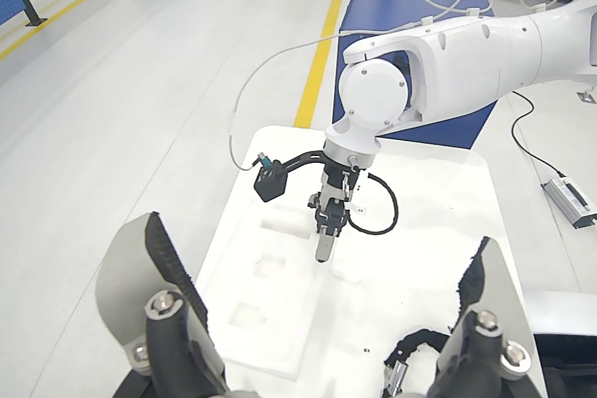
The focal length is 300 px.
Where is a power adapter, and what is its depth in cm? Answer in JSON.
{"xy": [579, 210], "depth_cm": 138.4}
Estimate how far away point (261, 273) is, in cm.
50.4
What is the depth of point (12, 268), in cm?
113.8
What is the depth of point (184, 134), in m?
1.629
